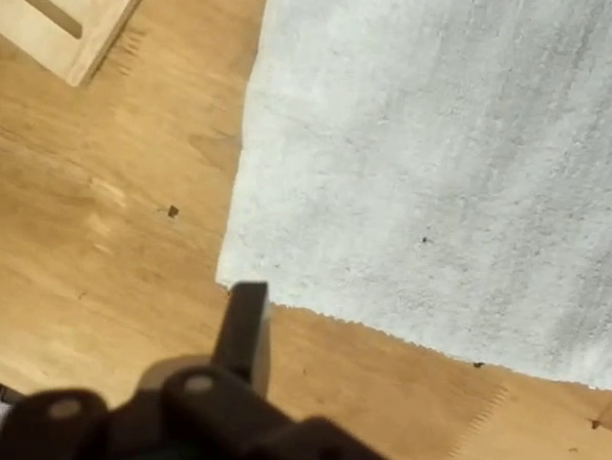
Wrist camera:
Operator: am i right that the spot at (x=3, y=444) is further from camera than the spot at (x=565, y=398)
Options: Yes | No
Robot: No
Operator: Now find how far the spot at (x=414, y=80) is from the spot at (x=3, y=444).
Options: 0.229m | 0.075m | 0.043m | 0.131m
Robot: 0.229m
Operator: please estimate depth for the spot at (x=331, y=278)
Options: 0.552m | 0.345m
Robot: 0.345m
